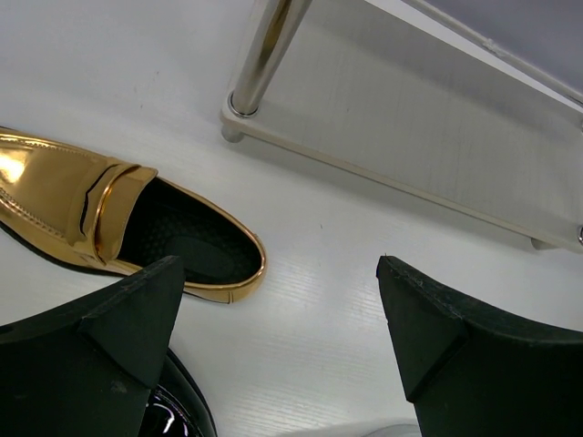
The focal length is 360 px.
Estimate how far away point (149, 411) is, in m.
0.281
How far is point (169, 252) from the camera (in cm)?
32.1
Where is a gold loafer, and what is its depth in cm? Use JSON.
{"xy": [96, 213], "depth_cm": 27.0}
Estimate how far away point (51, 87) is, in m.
0.342
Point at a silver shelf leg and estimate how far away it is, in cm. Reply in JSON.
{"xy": [282, 17], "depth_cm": 21.2}
